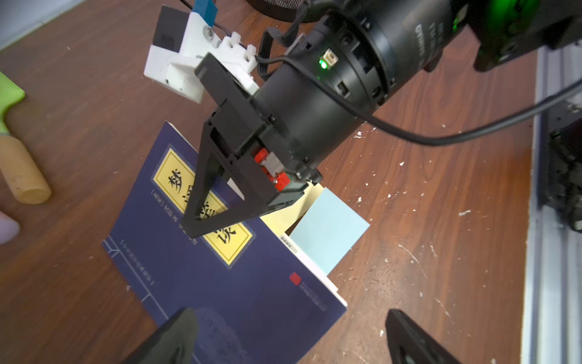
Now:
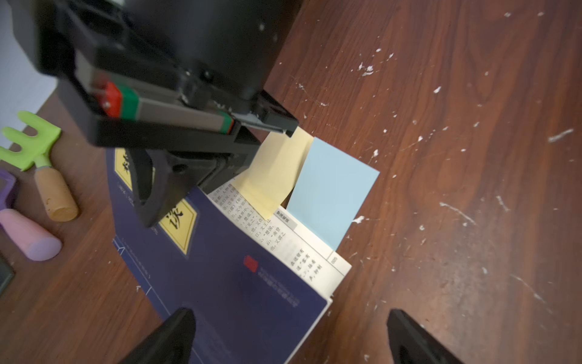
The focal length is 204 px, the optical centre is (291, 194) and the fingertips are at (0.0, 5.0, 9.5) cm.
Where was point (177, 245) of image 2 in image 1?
[220, 256]
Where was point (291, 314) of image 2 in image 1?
[317, 317]
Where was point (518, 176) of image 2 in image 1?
[442, 234]
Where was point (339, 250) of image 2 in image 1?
[331, 271]
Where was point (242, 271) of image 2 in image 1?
[284, 283]
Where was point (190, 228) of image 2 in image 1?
[242, 245]
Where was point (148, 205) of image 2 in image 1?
[209, 223]
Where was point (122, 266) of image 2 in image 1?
[109, 264]
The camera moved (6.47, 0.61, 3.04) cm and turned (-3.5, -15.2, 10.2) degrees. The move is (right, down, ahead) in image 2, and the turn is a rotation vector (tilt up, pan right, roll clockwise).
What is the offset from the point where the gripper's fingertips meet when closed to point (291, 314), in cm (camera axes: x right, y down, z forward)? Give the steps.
Same point in image 1: (317, 317)
Lens distortion: small
Without the rotation = (317, 317) rotated by (3.5, 15.2, -10.2) degrees = (395, 299)
Disparity in x = 395 − 291 = 104 px
Pixels from centre = 395 − 291 = 104 px
Depth = (focal length × move right − pixels from centre × move ahead) ÷ disparity = (204 × 6.47 − 104 × 3.04) ÷ 104 = (1319.88 − 316.16) ÷ 104 = 1003.72 ÷ 104 = 9.7 cm
Right of the camera ≈ 0.0 cm
Down from the camera ≈ 5.3 cm
Offset = (right, down, depth) − fingertips = (0.0, 5.3, 9.7) − (0.0, 5.0, 9.5) = (0.0, 0.3, 0.2) cm
Between the fingers? yes
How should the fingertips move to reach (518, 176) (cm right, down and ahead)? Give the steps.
Same point in image 1: (442, 234)
Lens distortion: small
Without the rotation = (442, 234) rotated by (3.5, 15.2, -10.2) degrees = (553, 190)
Disparity in x = 553 − 518 = 35 px
Pixels from centre = 553 − 291 = 262 px
Depth = (focal length × move right − pixels from centre × move ahead) ÷ disparity = (204 × 6.47 − 262 × 3.04) ÷ 35 = (1319.88 − 796.48) ÷ 35 = 523.4 ÷ 35 = 15.0 cm
Right of the camera = (x − centre x) × depth ÷ focal length = (518 − 291) × 15.0 ÷ 204 = 16.7 cm
Down from the camera = (y − centre y) × depth ÷ focal length = (176 − 194) × 15.0 ÷ 204 = -1.3 cm
Offset = (right, down, depth) − fingertips = (16.7, -1.3, 15.0) − (0.0, 5.0, 9.5) = (16.7, -6.3, 5.5) cm
Between the fingers? no
